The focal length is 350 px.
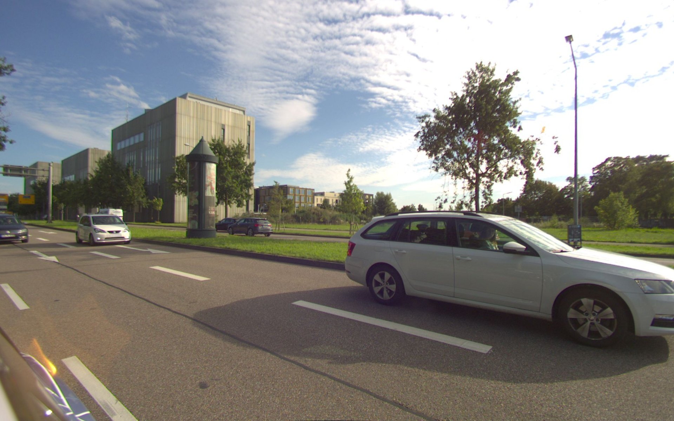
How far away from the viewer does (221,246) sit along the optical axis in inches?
545

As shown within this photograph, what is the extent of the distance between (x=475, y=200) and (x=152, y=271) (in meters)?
21.4

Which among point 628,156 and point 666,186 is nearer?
point 666,186

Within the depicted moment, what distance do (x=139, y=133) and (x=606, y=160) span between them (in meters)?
104

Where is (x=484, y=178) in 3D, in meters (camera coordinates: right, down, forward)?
(10.42, -2.03, 23.81)

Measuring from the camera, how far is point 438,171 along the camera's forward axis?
2453cm

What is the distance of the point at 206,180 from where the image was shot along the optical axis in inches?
725

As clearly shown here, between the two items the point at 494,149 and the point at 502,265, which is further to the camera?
the point at 494,149

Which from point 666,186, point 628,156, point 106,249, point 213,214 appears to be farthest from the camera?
point 628,156

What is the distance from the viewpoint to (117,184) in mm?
66282

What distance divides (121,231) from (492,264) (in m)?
18.2

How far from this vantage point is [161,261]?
11134 mm

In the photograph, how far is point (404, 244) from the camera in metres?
5.38

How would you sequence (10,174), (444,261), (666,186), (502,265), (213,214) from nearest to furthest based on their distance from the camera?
(502,265), (444,261), (213,214), (10,174), (666,186)

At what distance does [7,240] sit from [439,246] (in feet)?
74.6

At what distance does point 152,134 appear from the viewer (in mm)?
74245

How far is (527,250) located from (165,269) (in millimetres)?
8858

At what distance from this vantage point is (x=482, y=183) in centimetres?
2394

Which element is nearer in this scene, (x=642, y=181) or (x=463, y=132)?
(x=463, y=132)

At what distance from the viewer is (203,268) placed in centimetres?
966

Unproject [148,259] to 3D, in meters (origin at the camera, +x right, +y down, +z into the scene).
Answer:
(-6.26, 1.66, 11.96)

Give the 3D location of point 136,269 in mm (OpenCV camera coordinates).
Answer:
(-5330, 1598, 9558)

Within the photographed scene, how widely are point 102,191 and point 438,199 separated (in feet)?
210
